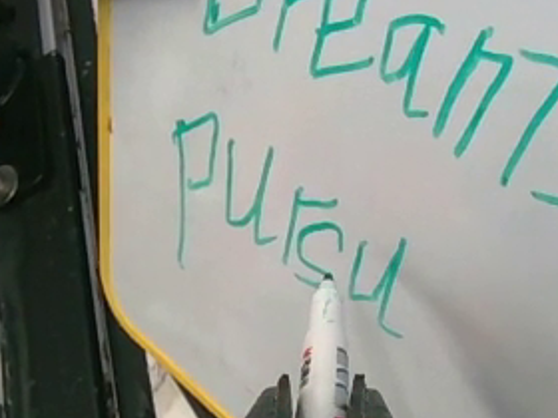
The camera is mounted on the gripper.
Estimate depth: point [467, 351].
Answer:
The camera is separated from point [467, 351] by 0.220 meters.
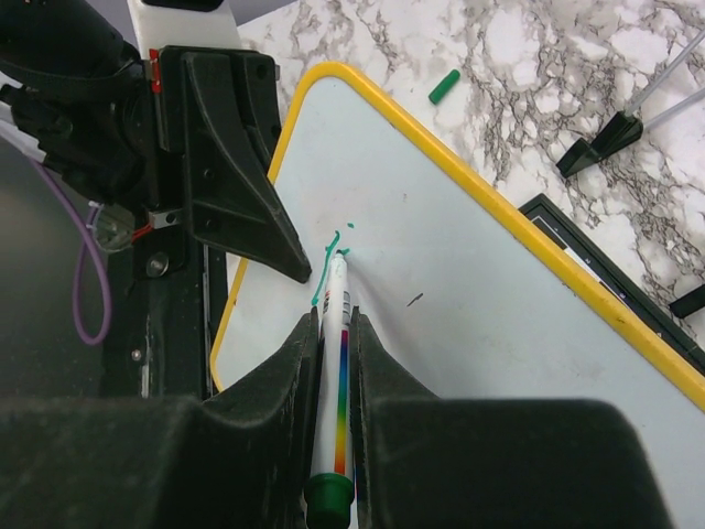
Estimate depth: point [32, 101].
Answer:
The camera is separated from point [32, 101] by 0.290 meters.
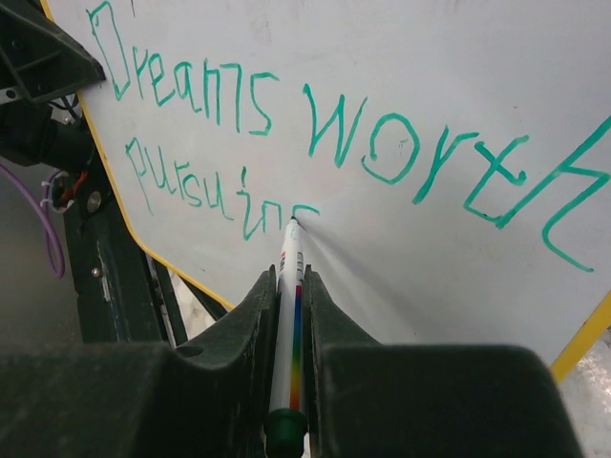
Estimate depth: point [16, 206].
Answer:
The camera is separated from point [16, 206] by 0.632 meters.
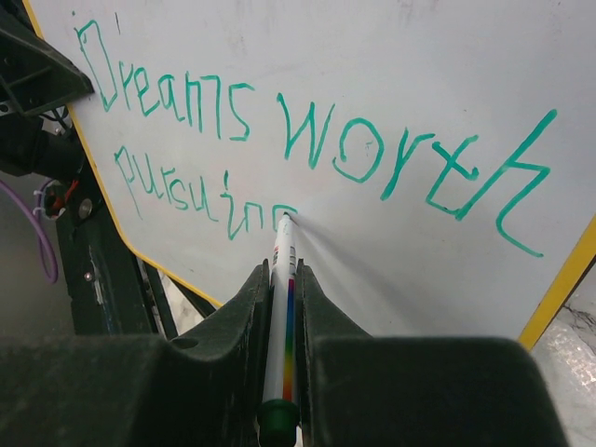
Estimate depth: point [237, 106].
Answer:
The camera is separated from point [237, 106] by 0.185 meters.
